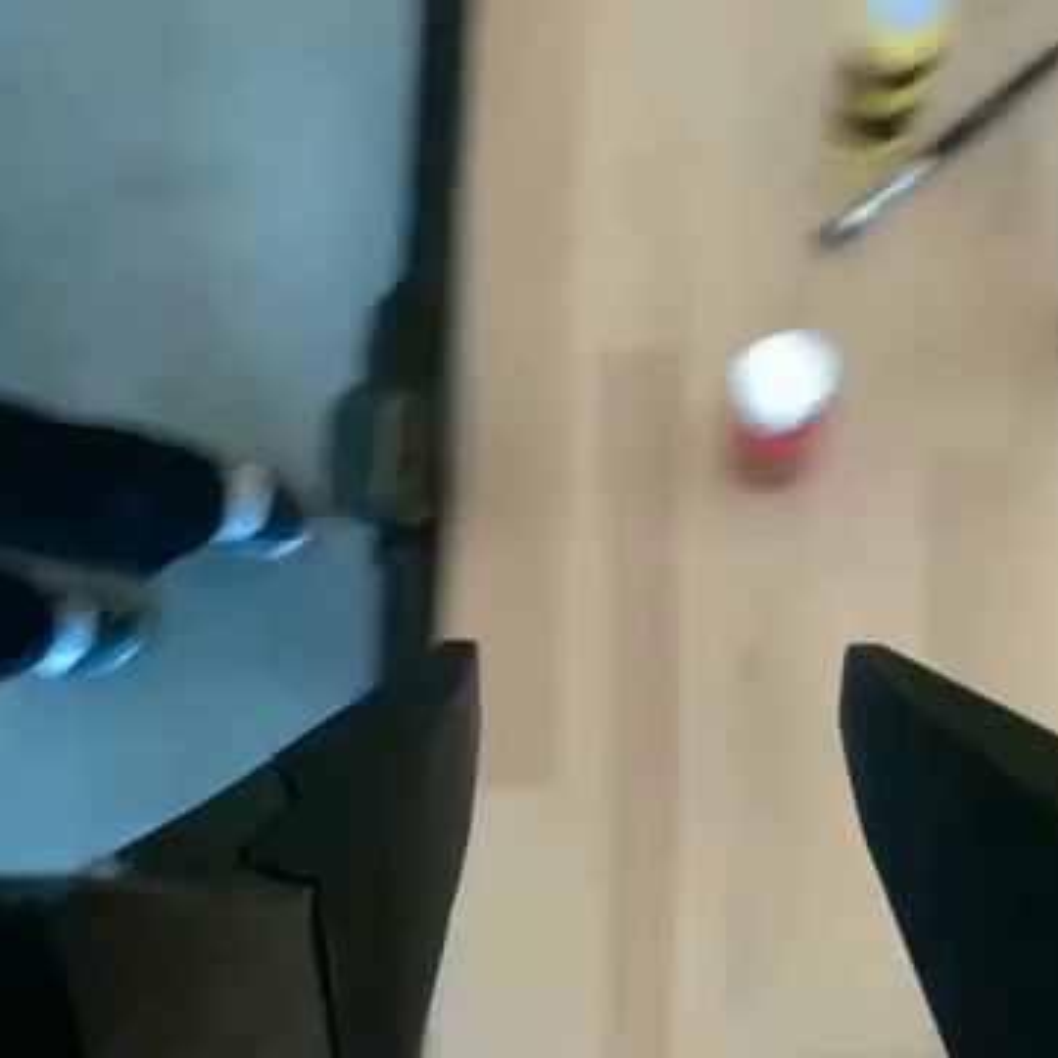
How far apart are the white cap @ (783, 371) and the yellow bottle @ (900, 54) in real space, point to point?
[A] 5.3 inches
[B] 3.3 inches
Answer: [A] 5.3 inches
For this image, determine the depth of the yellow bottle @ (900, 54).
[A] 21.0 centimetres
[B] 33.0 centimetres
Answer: [B] 33.0 centimetres
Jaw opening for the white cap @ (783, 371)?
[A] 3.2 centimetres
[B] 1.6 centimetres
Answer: [A] 3.2 centimetres
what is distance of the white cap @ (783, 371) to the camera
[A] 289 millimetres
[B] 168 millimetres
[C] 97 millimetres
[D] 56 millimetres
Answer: [A] 289 millimetres
